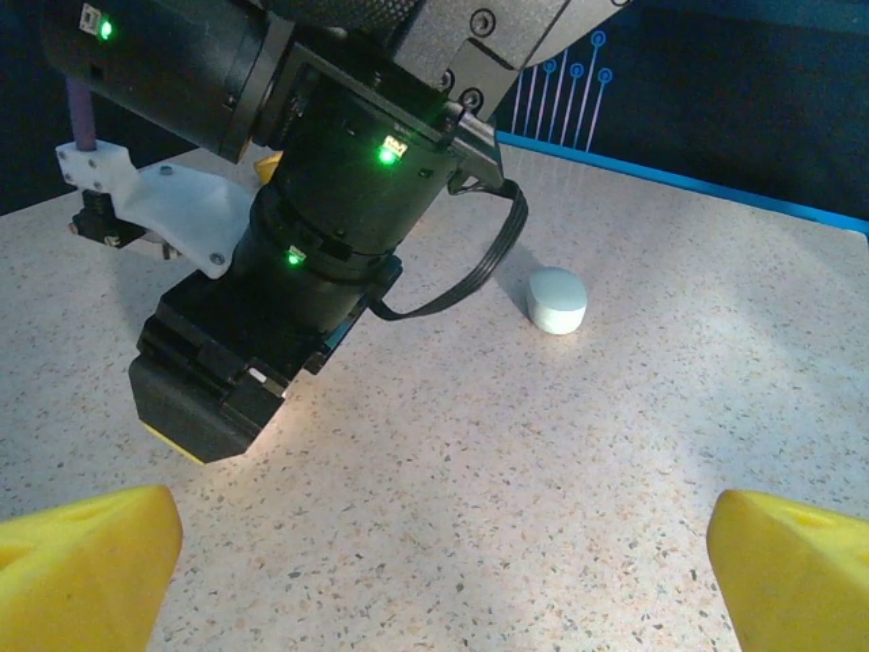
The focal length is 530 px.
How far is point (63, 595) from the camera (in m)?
0.064
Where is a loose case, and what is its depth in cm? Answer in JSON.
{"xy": [557, 302], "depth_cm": 37.0}
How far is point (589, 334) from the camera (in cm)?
38.3
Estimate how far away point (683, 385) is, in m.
0.346
